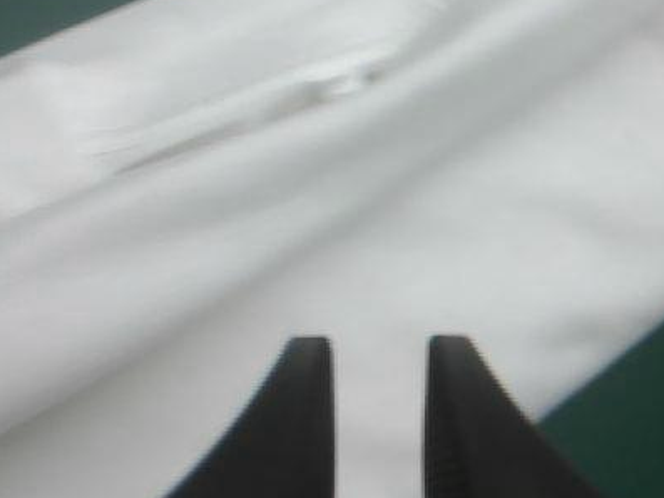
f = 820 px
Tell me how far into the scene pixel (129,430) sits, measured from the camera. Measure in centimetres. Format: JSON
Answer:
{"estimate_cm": 21.3}
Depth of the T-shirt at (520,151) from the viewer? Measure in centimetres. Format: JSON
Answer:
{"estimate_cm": 24.9}
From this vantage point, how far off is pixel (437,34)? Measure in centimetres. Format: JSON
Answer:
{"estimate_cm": 24.3}
